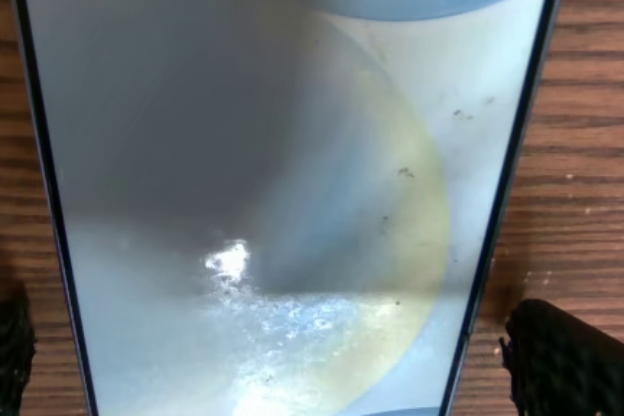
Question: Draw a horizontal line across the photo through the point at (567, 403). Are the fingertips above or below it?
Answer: above

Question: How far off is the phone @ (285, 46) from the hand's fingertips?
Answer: 57 mm

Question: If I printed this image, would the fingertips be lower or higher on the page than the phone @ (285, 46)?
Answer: lower

